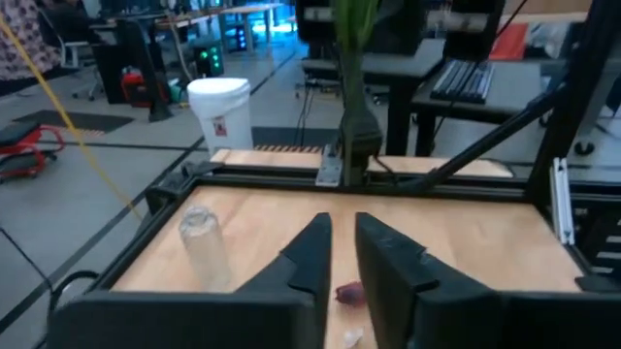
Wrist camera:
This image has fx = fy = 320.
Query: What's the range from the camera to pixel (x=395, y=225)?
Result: Around 0.59 meters
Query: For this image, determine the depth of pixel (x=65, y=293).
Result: Around 1.30 meters
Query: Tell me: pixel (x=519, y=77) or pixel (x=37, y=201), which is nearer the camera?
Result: Pixel (x=519, y=77)
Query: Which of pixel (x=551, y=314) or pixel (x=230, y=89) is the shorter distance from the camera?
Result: Pixel (x=551, y=314)
